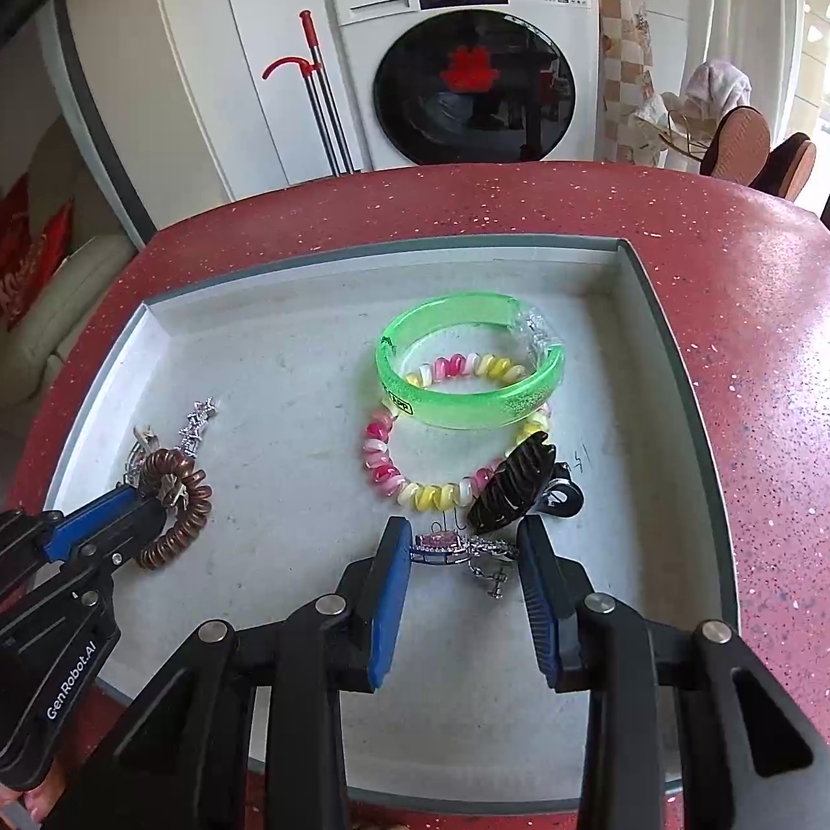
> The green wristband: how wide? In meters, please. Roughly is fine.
0.07 meters
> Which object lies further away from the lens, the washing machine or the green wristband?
the washing machine
